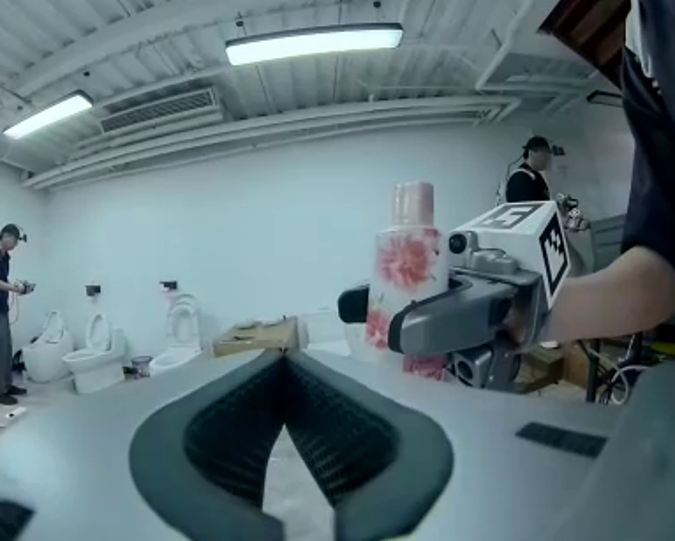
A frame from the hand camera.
> What's the additional depth of the spot at column 200, row 307 compared with the spot at column 316, row 113?
[1] 21 cm [2] 41 cm [3] 80 cm
2
> What's the depth of the spot at column 141, row 279 in this frame?
[1] 270 cm [2] 151 cm
1
> does the spot at column 332, row 207 exceed 600 cm in distance from the camera
[1] No [2] Yes
1
> The spot at column 177, row 351 closer than 140 cm to the lens?
[1] No [2] Yes
1
> At what distance from the camera does the spot at column 201, row 228 appear?
[1] 570 cm [2] 134 cm [3] 276 cm
3
> Give me the range from the camera to the spot at column 103, row 208.
[1] 155 cm [2] 93 cm [3] 260 cm
3
> If you measured straight from the spot at column 316, row 113 to the spot at column 103, row 208 with a ruler, what would you get?
[1] 432 cm [2] 305 cm [3] 612 cm [4] 216 cm
2
> Tell me how far it is between the spot at column 201, row 228 and the spot at column 332, row 207.
[1] 153 cm [2] 499 cm [3] 276 cm
1
